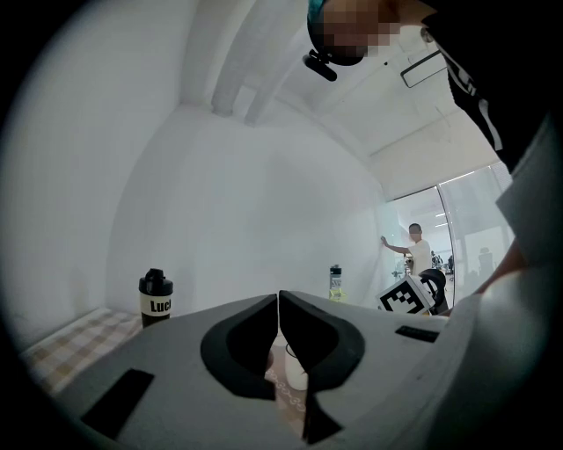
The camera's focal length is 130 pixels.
What depth does the camera see pixel column 260, row 159 at? Use a full sentence.
The estimated depth of pixel column 260, row 159 from the camera is 74.7 centimetres.
What is the depth value of pixel column 252, row 214? Use a full sentence.
In this image, the depth of pixel column 252, row 214 is roughly 64.6 centimetres.
Along the viewing direction, how far away is pixel column 359, row 245? Use a full sentence.
Pixel column 359, row 245 is at a depth of 111.3 centimetres.
